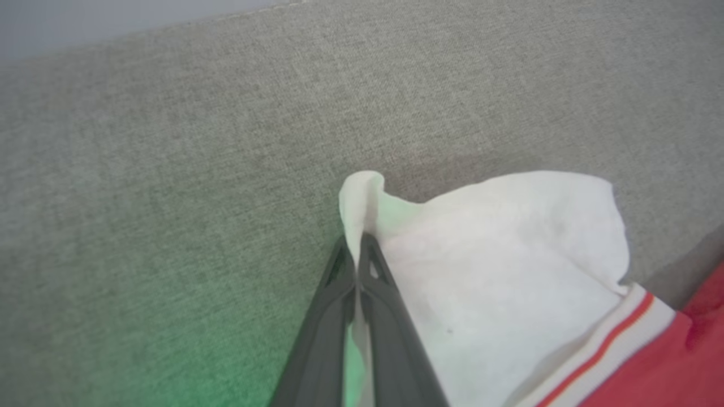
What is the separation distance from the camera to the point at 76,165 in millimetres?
90

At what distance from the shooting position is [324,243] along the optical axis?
100mm

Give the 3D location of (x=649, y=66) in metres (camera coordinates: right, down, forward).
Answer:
(0.161, -0.069, 0.146)

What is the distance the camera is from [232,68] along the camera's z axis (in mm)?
107

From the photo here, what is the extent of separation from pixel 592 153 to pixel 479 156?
0.185 ft

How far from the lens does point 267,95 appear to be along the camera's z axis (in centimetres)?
10.7

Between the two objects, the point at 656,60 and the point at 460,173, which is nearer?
the point at 460,173

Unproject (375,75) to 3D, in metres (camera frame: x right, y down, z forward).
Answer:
(0.006, -0.049, 0.117)

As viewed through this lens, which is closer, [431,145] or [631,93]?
[431,145]

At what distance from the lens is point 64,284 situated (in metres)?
0.083

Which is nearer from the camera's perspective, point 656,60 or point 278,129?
point 278,129

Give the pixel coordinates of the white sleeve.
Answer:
[497,249]

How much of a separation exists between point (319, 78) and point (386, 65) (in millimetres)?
30

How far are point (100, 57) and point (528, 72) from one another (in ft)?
0.592

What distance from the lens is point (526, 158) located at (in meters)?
0.120

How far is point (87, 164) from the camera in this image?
3.56 inches

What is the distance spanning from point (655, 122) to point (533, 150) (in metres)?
0.080

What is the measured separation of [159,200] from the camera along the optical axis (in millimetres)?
92
